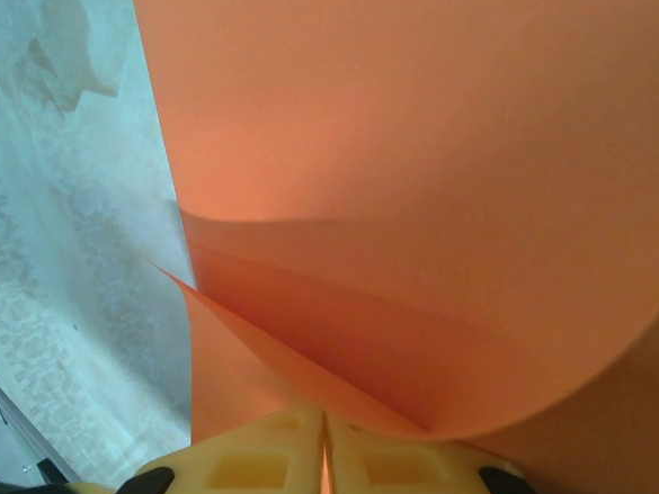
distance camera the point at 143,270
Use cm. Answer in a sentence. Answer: The estimated depth of the point at 143,270 from the camera is 12.4 centimetres.
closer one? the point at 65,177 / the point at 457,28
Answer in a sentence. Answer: In the comparison between the point at 65,177 and the point at 457,28, the closer to the camera is the point at 457,28.
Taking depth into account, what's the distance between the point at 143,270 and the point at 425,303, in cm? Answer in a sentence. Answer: The distance of the point at 143,270 from the point at 425,303 is about 8.9 centimetres.
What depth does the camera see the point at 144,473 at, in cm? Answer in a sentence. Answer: From the look of it, the point at 144,473 is 6.2 centimetres from the camera.
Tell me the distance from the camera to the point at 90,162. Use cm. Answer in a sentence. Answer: Along the camera's viewing axis, the point at 90,162 is 12.3 centimetres out.
